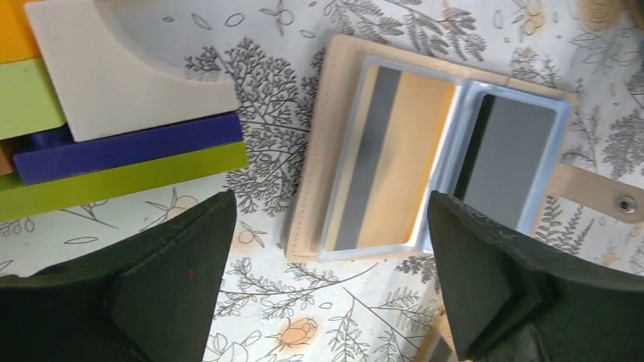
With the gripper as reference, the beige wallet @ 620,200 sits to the right.
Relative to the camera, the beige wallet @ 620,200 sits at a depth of 0.206 m.
